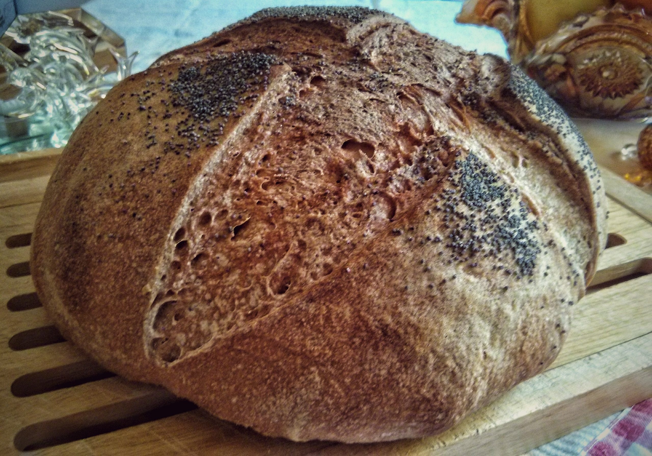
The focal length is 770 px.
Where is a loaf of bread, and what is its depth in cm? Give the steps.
Pixel: (321, 226)
Edges: (35, 230), (602, 226)
Apparent size = sqrt((602 - 35)^2 + (230 - 226)^2) = 567 px
Physical size: about 23.0 cm
Distance = focal length * physical size / apparent size = 770 * 23.0 / 567 = 31.2 cm
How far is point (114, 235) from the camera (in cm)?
31.1
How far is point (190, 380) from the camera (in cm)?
30.5
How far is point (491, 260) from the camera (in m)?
0.312
